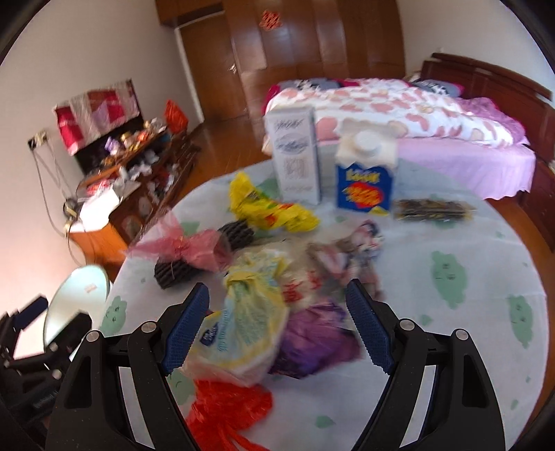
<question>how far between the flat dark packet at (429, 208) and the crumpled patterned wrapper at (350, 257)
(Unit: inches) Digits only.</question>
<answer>6.0</answer>
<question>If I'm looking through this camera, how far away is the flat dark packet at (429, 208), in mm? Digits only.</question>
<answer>221</answer>
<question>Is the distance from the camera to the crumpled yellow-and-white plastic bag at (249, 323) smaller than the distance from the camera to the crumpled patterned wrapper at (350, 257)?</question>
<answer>Yep</answer>
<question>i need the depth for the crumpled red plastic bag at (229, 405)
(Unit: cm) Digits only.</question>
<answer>10.3</answer>
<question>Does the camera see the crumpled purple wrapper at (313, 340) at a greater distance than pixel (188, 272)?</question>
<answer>Nope</answer>
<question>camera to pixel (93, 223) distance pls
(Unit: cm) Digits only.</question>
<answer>83.3</answer>
